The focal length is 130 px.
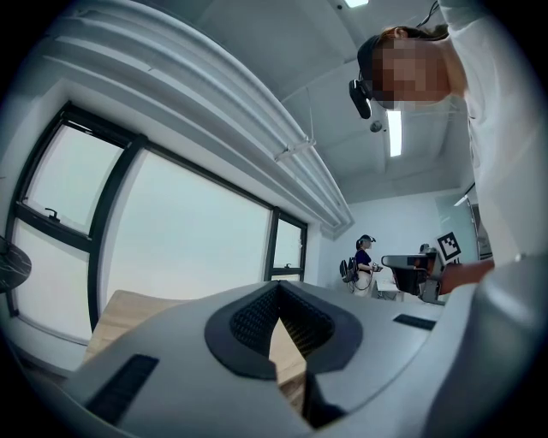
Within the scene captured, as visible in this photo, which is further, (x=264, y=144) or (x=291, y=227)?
(x=291, y=227)

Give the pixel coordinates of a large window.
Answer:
(188, 230)

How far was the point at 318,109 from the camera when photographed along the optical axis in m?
1.74

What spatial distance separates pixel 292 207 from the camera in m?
1.82

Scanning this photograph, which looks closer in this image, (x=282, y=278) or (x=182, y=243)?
(x=182, y=243)

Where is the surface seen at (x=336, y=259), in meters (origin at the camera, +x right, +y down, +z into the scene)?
(1.411, 0.986, 2.789)

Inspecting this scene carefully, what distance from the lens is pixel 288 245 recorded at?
2.05 m

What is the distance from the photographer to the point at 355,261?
1882mm

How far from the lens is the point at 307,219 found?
88.22 inches

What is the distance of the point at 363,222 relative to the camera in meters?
2.64

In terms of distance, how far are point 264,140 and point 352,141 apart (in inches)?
88.06

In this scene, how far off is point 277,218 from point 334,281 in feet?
6.85

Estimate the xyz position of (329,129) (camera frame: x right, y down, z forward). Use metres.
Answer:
(1.017, -1.680, 2.079)

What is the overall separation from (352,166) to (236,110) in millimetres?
3106

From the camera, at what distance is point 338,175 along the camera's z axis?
3.29 metres

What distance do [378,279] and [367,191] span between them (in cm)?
203.5

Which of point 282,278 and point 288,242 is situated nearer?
point 282,278

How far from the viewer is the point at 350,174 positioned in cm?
312.8
